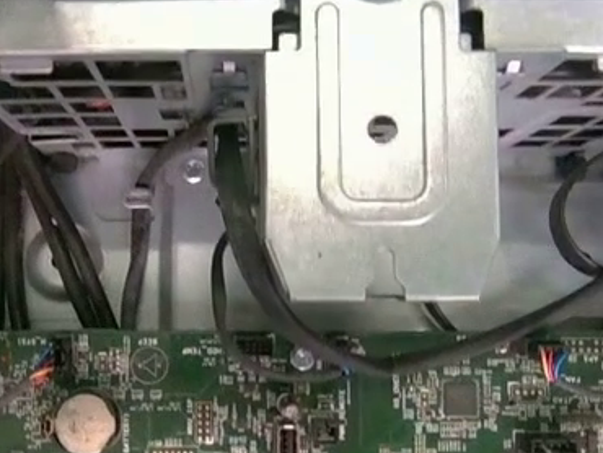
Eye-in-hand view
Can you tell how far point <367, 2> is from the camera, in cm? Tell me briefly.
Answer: The z-distance from the camera to point <367, 2> is 14.2 centimetres.
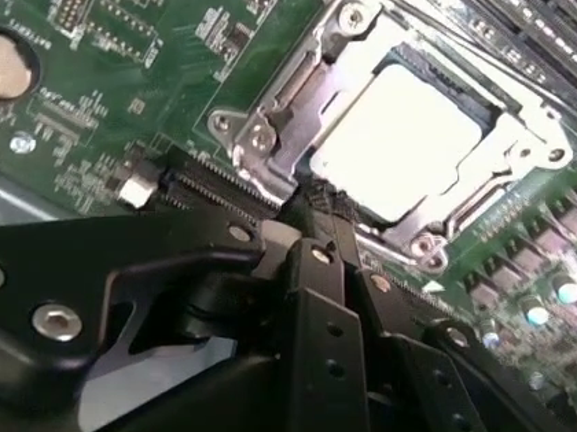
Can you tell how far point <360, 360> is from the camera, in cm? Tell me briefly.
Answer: The z-distance from the camera to point <360, 360> is 8.7 centimetres.
